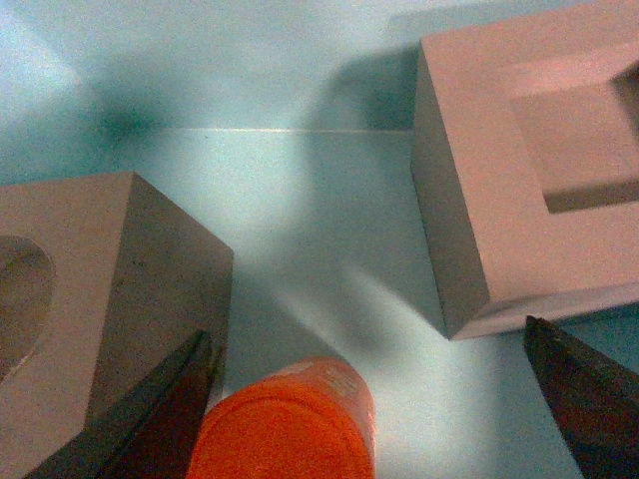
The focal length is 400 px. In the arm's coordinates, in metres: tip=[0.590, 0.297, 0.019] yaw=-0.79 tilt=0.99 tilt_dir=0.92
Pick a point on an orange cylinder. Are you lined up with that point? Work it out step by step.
Orange cylinder: pixel (303, 423)
Spot straight below the gripper: (373, 375)
Error right in the image ≈ -0.012 m
Error up in the image ≈ -0.021 m
Image right, in the arm's axes = (cos(yaw), sin(yaw)) = (cos(-0.79), sin(-0.79)) = (0.704, -0.710)
Image up, in the arm's axes = (-sin(yaw), cos(yaw)) = (0.710, 0.704)
Move = error right × image right + error up × image up = -0.012 × (0.704, -0.710) + (-0.021) × (0.710, 0.704) = (-0.023, -0.006) m
Goal = tip + move = (0.590, 0.297) + (-0.023, -0.006) = (0.567, 0.291) m
Distance to move = √((-0.023)² + (-0.006)²) = 0.024 m
Lined up (within 0.02 m)? 0.024 ≥ 0.02, so no
